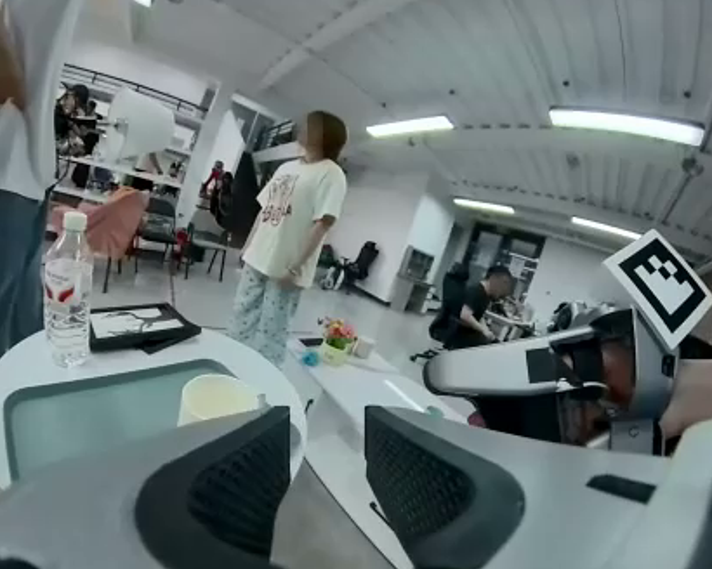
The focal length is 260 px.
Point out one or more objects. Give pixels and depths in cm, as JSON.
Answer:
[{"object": "cup", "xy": [216, 399], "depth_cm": 23.7}]

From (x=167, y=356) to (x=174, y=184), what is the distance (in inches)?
129.01

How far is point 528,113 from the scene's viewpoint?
2215 mm

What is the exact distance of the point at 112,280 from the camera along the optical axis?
1.784 meters

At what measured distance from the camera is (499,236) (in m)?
5.221

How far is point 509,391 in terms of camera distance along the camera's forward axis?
132 millimetres

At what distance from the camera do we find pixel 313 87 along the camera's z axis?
3.067 meters

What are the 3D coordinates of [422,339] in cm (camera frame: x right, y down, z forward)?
(94.7, 77.1, 364.9)

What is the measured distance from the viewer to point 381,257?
5.023 metres

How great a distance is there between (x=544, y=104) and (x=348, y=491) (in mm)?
3346

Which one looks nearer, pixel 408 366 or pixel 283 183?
pixel 283 183

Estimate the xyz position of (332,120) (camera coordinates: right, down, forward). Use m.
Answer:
(-0.098, -0.768, 1.104)

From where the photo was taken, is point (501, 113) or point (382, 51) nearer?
point (382, 51)

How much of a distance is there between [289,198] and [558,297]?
561.7 centimetres

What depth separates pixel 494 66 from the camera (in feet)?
5.894

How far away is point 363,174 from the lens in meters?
5.253

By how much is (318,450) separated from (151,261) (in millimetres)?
2964

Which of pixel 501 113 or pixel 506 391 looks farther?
pixel 501 113
